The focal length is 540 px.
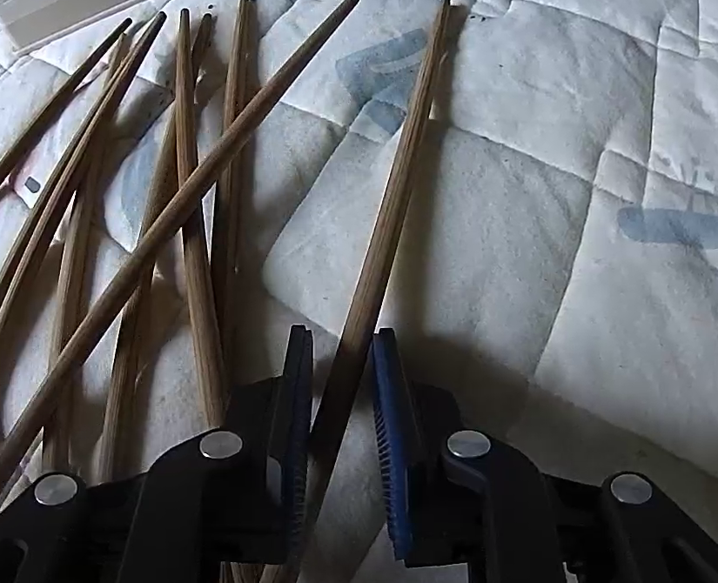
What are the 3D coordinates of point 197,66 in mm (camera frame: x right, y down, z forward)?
(-69, -94, 204)

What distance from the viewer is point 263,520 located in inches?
2.88

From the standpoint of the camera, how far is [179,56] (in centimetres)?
20.3

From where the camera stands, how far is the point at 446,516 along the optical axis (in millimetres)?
77

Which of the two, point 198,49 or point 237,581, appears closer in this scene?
point 237,581

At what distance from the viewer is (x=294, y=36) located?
0.672 ft

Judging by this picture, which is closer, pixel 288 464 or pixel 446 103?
pixel 288 464

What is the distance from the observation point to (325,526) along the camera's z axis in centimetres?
11.8

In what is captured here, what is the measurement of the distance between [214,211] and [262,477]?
10.5cm

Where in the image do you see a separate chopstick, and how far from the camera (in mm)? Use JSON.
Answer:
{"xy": [398, 176], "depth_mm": 155}

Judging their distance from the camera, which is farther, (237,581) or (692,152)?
(692,152)

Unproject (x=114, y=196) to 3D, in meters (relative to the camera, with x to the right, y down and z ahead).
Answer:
(-0.090, -0.033, 0.180)

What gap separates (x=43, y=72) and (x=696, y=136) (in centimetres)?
30.9

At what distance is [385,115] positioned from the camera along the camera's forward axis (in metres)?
0.173

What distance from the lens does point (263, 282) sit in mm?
153

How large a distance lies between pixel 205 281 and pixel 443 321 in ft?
0.218

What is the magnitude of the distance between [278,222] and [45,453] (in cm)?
10.1

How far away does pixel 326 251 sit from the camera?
0.502 ft
